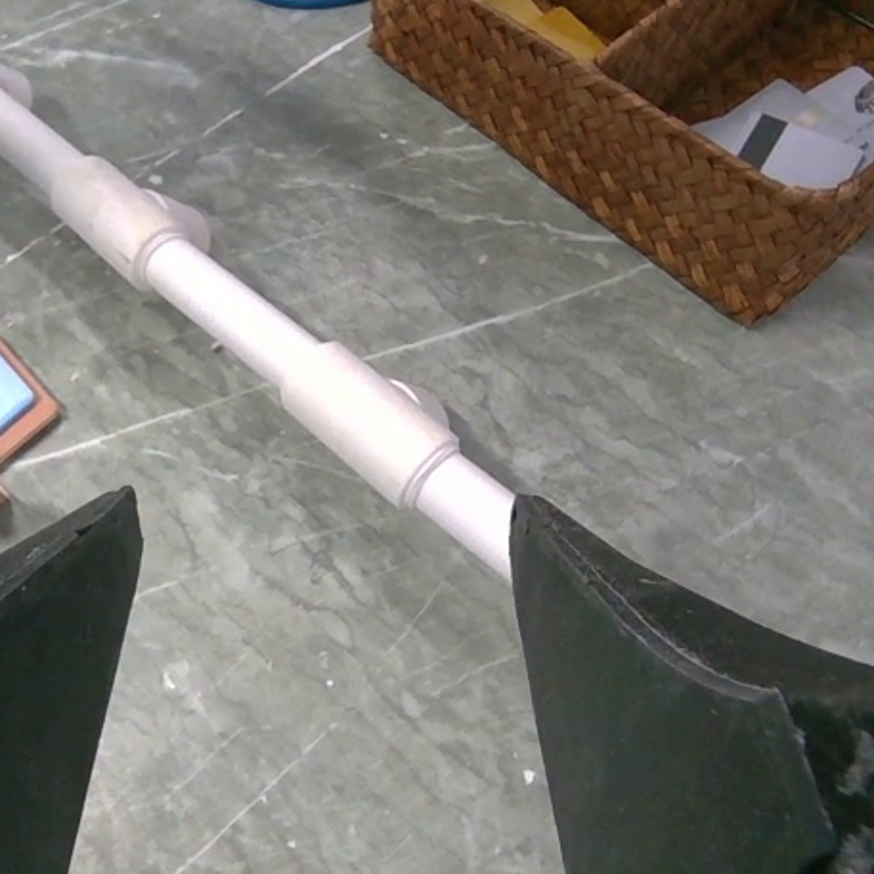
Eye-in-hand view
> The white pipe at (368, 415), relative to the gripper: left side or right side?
Right.
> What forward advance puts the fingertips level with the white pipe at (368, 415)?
107 millimeters.
